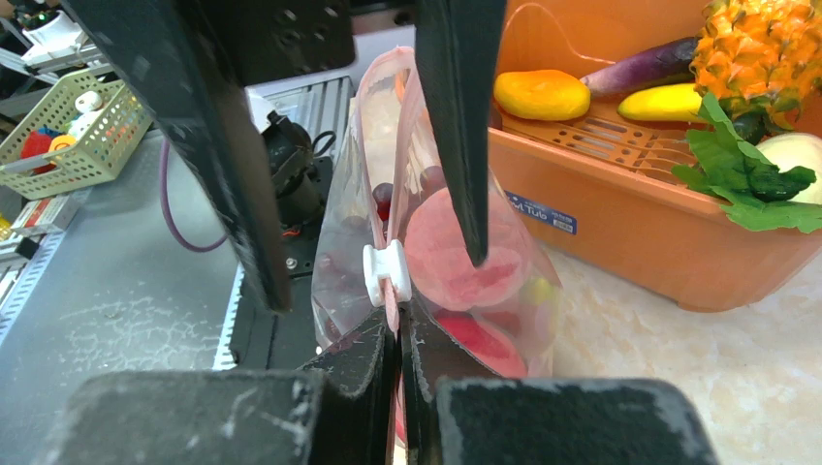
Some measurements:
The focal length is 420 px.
Sideways direction for the pineapple at pixel (757, 55) to reach alignment with the gripper, in image terms: left.
The pineapple at pixel (757, 55) lies, in relation to the orange basket at pixel (581, 169), on the right side of it in the image.
Looking at the image, the pineapple at pixel (757, 55) is positioned relative to the orange basket at pixel (581, 169) in this vertical direction: up.
